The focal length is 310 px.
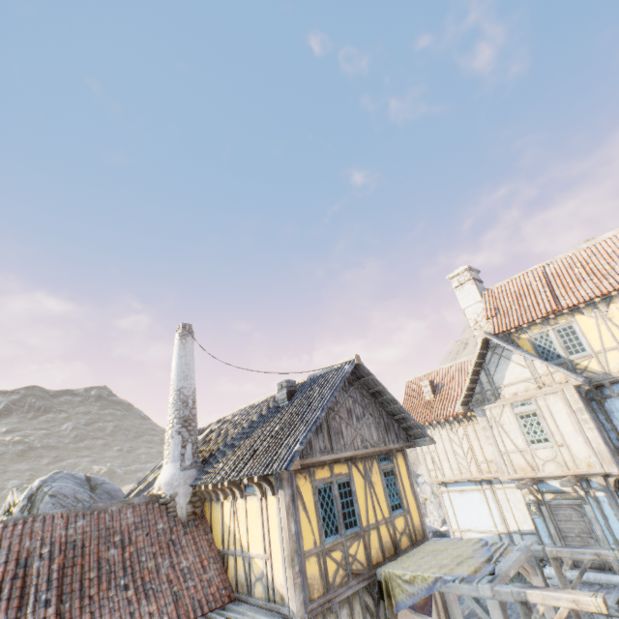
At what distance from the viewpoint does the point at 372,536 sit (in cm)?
898

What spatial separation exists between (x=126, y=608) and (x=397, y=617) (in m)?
6.60

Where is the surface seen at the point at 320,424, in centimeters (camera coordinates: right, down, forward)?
(33, 340, 917)

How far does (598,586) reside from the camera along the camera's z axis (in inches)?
409

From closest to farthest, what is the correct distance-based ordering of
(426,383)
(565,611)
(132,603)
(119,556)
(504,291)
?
(565,611) → (132,603) → (119,556) → (504,291) → (426,383)

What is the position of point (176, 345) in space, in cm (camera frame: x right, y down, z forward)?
(-559, 153, 1302)

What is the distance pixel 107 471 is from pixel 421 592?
244 ft

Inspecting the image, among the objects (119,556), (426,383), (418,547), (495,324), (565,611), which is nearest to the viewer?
(565,611)

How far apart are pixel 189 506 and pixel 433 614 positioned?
8165 millimetres

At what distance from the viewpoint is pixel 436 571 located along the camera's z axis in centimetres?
750

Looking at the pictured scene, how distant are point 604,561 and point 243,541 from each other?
40.7ft

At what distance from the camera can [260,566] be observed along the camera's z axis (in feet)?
26.0

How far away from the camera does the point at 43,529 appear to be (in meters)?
8.07

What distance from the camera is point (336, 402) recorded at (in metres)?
9.98

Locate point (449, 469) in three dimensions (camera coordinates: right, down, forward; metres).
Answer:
(7.37, 8.44, 16.33)

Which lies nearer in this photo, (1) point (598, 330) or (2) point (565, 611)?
(2) point (565, 611)

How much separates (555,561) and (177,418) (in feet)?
39.4

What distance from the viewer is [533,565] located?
8.17 m

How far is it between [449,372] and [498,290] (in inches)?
218

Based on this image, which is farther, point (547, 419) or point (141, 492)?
point (141, 492)

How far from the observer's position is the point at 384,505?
9.79m

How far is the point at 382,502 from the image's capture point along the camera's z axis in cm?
979

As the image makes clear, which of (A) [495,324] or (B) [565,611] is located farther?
(A) [495,324]
